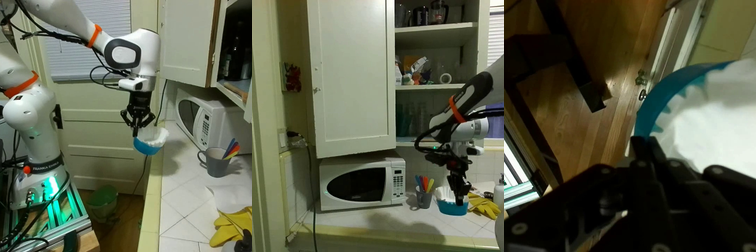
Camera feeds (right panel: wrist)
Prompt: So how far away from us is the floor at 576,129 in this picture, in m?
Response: 1.383 meters

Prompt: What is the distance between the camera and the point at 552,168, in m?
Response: 0.504 meters

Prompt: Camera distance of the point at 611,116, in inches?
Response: 53.3 inches

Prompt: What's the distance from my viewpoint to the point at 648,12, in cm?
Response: 119.7 centimeters

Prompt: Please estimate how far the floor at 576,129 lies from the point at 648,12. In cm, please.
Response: 68.1 centimeters

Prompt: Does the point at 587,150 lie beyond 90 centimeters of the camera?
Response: Yes

